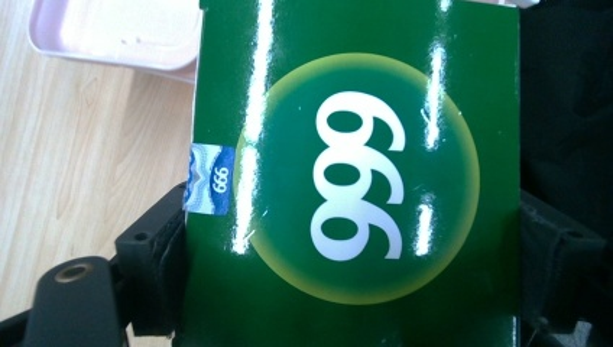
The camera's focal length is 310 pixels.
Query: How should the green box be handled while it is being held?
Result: Grip it evenly by its sides, firmly enough that it doesn't slip but gently enough not to crush it.
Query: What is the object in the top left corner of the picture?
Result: A pale pink container
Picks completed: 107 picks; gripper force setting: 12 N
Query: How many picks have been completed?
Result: 107 picks
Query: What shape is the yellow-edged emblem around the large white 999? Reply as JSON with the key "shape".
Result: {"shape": "circle"}
Query: I need to know which is nearer the camera, the green box near <354, 174> or the surface at <119, 46>. Return JSON.
Result: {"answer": "green box near <354, 174>"}
Query: Depth of the surface at <51, 197> from the viewer, in cm? Return JSON.
Result: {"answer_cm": 34.3}
Query: Which has the lower depth value, the surface at <373, 239> or the surface at <550, 127>? Return JSON.
Result: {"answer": "surface at <373, 239>"}
